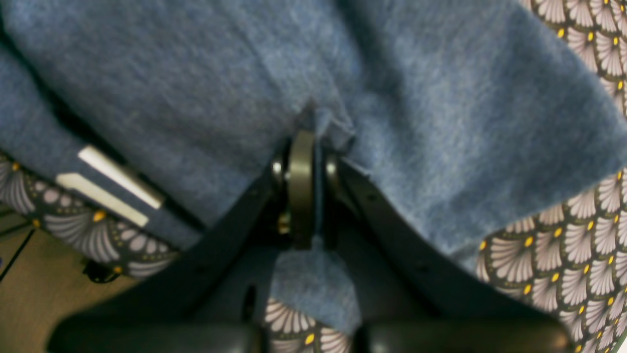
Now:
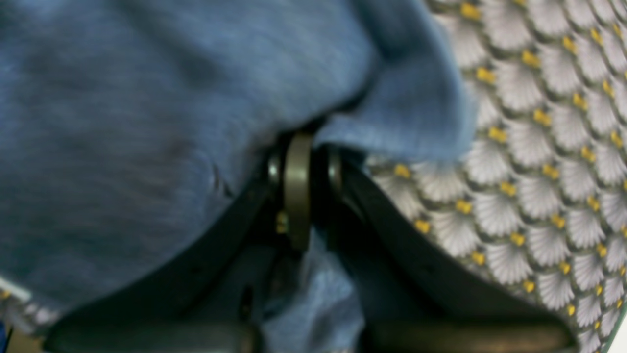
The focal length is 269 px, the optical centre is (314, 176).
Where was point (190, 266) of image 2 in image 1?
on the gripper
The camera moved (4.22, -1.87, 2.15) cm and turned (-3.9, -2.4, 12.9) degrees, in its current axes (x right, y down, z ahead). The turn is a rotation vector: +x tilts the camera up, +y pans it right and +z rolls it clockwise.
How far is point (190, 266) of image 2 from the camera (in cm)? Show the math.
In image 1: it moves with the camera, so can't triangulate
Depth by eye ≈ 5.8 cm
